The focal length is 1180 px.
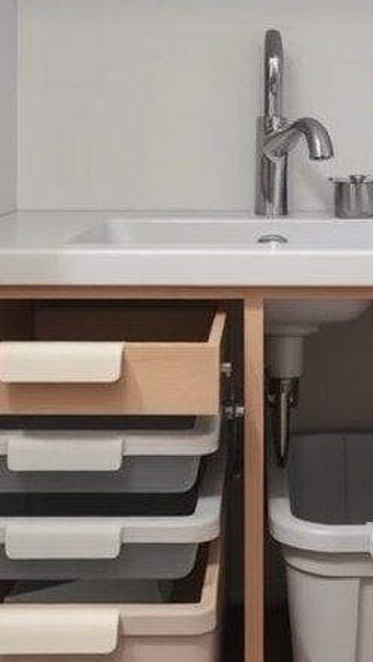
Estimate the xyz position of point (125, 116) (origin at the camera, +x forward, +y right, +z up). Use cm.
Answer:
(214, -11, 39)

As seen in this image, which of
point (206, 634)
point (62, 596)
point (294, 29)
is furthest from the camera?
point (294, 29)

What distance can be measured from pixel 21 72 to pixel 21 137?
0.12 meters

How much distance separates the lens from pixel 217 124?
214 centimetres

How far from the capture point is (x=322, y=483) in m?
2.13

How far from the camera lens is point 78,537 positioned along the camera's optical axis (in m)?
1.39

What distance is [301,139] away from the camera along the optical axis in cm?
211

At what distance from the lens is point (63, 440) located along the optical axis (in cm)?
139

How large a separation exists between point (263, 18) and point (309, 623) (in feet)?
3.50

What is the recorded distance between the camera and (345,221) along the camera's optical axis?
199cm

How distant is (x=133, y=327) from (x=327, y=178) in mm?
444

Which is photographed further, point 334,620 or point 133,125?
point 133,125

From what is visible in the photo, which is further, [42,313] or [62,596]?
[42,313]

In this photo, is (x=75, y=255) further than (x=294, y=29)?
No

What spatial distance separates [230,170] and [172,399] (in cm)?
87

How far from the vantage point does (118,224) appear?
1.97 m

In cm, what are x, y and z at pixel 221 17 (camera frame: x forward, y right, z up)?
(210, 6, 57)

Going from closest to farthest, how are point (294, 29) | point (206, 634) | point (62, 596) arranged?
point (206, 634), point (62, 596), point (294, 29)

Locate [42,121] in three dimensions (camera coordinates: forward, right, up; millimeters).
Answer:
(2156, -264, 385)

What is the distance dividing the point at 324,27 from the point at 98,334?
69 cm

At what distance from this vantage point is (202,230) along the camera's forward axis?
1.98m

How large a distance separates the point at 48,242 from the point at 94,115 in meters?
0.61

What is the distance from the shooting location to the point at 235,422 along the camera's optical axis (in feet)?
5.43
